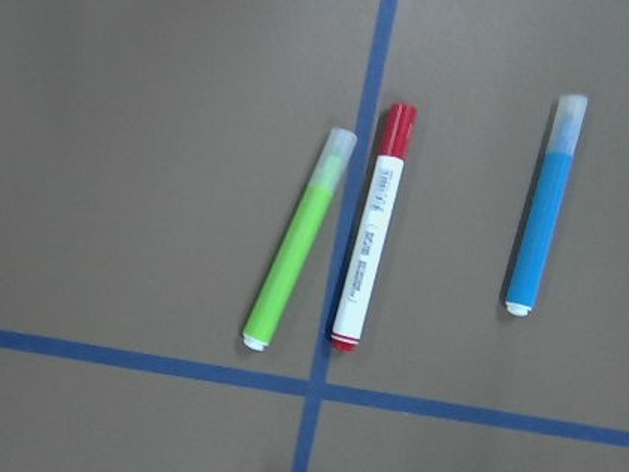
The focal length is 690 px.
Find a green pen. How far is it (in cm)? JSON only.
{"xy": [321, 188], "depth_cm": 39.0}
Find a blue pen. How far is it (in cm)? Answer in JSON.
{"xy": [569, 111], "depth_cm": 40.5}
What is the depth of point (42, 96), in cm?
37.4
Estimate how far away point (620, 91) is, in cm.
42.0
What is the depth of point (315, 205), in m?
0.389
